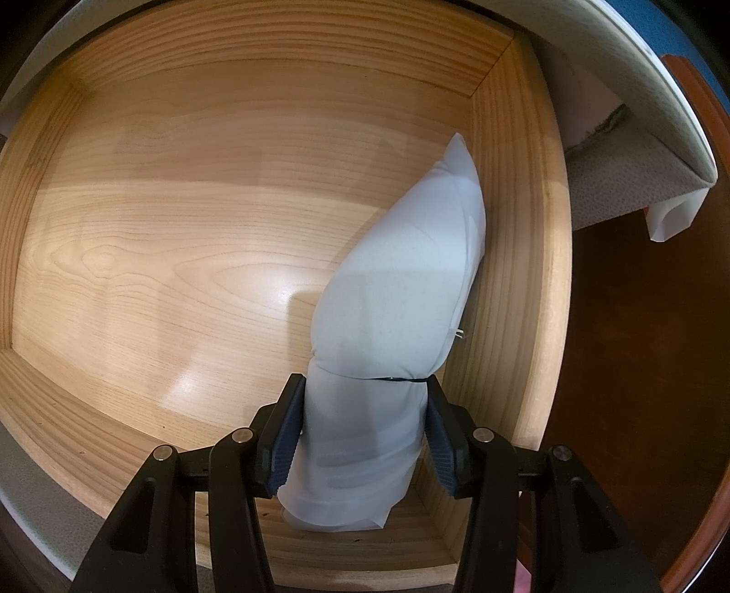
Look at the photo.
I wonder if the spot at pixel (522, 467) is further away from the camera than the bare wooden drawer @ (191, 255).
No
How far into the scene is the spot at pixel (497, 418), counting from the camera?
Roughly 4 inches.
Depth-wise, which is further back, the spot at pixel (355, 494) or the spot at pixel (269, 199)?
The spot at pixel (269, 199), I'd say.
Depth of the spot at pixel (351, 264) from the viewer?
4 inches, roughly.
